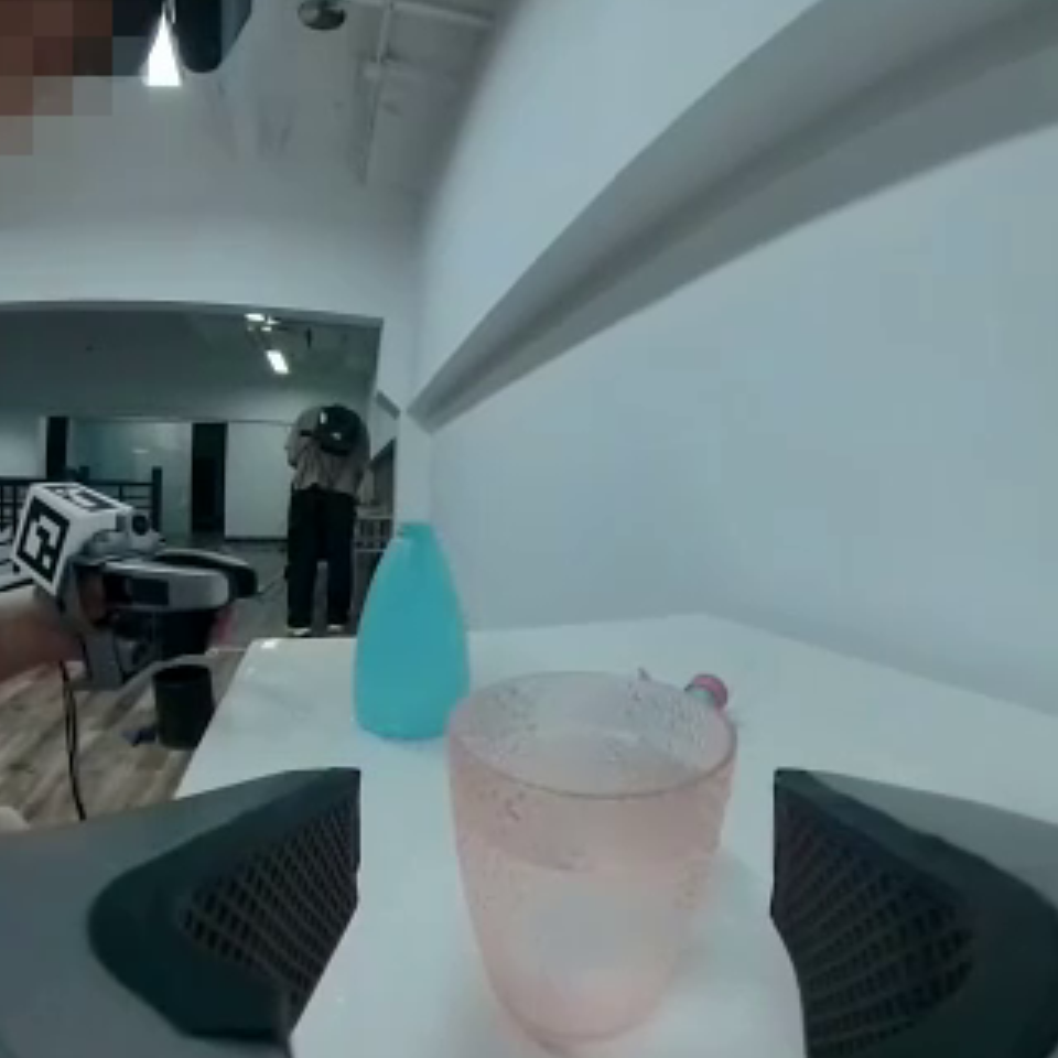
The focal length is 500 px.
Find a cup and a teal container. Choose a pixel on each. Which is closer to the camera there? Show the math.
Cup: pixel (550, 795), depth ≈ 10.1 cm
Teal container: pixel (411, 636), depth ≈ 32.0 cm
Comparison: 10.1 < 32.0
Closer: cup
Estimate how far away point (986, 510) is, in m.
0.421
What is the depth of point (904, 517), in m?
0.508
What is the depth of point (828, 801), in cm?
6.8
